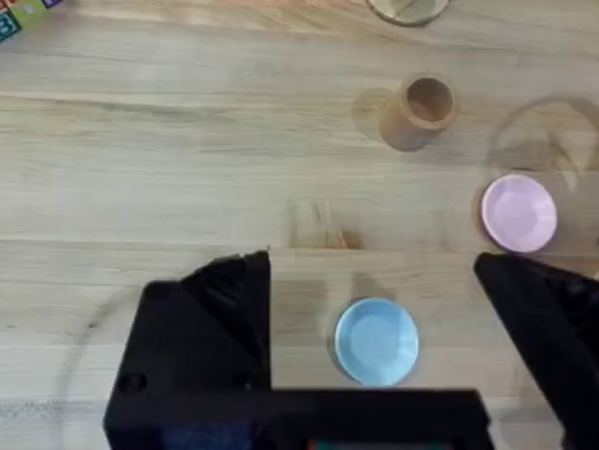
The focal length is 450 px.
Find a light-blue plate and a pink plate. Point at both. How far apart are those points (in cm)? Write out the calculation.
Light-blue plate: pixel (374, 338), depth ~ 42.4 cm
Pink plate: pixel (521, 211), depth ~ 46.2 cm
Difference across the image ~ 19.7 cm
Depth difference = 46.2 - 42.4 = 3.8 cm
Total distance = sqrt(difference across the image**2 + depth difference**2) = sqrt(19.7**2 + 3.8**2) = 20.1 cm
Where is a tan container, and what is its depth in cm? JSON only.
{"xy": [421, 110], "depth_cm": 44.4}
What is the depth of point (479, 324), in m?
0.441
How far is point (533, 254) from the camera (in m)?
0.461
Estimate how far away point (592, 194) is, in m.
0.480
